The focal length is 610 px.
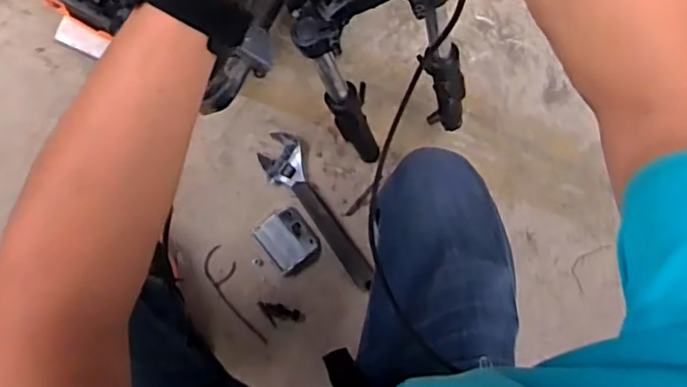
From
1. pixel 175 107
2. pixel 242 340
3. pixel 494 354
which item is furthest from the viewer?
pixel 242 340

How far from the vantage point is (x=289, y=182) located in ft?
3.155

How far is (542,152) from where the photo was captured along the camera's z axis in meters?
1.000

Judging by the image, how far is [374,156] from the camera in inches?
38.83

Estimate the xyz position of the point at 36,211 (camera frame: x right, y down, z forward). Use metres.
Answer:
(-0.153, 0.009, 0.304)

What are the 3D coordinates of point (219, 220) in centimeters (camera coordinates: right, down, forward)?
(-19.8, 4.4, 97.5)

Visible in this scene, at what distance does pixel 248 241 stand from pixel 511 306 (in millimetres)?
448

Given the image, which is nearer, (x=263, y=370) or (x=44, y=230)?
(x=44, y=230)

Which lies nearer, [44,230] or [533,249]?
[44,230]

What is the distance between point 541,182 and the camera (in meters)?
1.001

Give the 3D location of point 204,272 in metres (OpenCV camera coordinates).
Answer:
(-0.216, 0.122, 0.947)

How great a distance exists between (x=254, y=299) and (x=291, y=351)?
99mm

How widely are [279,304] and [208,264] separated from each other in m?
0.128

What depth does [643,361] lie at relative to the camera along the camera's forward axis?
293mm

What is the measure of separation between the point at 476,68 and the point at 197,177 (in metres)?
0.503

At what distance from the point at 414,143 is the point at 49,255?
75.0 cm

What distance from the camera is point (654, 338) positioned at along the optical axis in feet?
0.958

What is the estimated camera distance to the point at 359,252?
968mm

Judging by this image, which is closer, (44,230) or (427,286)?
(44,230)

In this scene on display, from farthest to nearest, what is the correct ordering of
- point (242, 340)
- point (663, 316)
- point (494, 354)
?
point (242, 340)
point (494, 354)
point (663, 316)

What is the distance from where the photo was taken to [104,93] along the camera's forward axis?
0.314 metres

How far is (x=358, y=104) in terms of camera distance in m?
0.821

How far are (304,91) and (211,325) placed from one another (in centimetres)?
40.0
